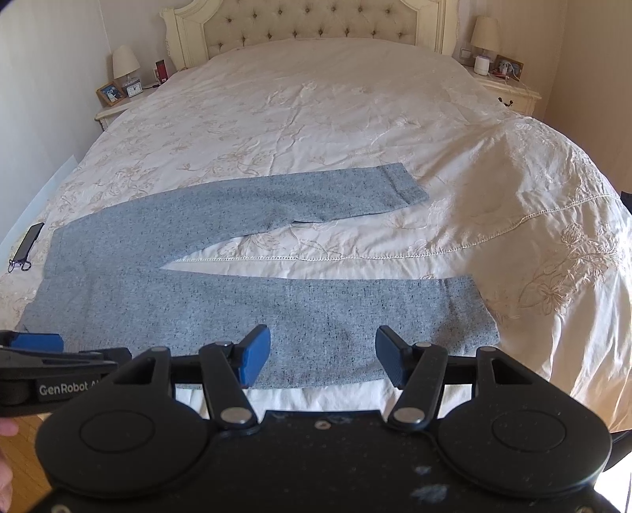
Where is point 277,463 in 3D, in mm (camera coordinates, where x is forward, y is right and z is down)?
(43, -8, 37)

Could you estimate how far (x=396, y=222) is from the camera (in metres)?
0.519

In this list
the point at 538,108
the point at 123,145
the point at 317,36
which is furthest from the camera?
the point at 538,108

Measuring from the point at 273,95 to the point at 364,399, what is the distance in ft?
3.420

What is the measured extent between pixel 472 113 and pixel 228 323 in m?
0.877

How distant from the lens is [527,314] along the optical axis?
0.327m

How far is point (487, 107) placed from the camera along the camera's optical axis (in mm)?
781

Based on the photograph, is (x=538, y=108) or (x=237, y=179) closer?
(x=237, y=179)

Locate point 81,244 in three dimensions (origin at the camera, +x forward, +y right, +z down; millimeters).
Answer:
(510, -564, -28)

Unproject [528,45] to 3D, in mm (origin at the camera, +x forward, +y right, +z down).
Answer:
(1295, 1470, -1526)

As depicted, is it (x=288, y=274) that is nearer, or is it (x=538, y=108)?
(x=288, y=274)

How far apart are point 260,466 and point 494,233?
498mm

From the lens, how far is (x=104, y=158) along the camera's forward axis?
0.784 m

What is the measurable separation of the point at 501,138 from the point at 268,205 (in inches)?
21.08

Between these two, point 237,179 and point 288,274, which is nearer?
point 288,274

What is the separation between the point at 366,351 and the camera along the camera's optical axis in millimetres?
360

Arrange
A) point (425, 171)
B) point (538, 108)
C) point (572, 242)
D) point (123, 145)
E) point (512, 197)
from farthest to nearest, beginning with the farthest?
point (538, 108) > point (123, 145) > point (425, 171) > point (512, 197) > point (572, 242)

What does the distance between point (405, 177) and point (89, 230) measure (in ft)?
2.445

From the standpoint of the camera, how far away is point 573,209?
35.4 cm

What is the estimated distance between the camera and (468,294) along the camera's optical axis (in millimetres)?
397

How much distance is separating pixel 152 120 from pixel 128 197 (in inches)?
21.57

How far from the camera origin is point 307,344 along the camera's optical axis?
374mm

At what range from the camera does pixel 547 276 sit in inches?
12.59
